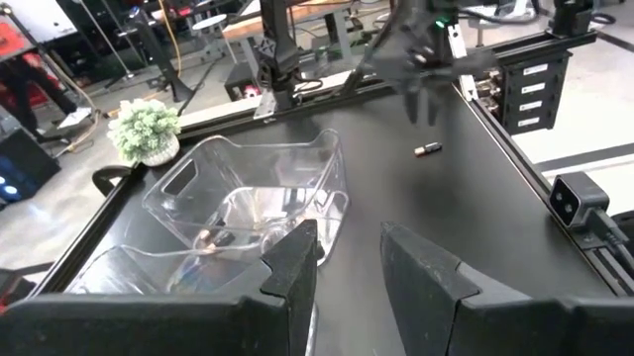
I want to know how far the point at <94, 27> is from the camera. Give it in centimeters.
roughly 395.5 centimeters
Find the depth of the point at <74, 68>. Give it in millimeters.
roughly 4321 millimeters
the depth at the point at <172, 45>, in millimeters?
roughly 4294 millimeters
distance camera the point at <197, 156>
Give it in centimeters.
roughly 56.9 centimeters
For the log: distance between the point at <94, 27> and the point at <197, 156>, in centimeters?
roughly 466.6 centimeters
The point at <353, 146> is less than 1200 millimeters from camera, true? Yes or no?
yes
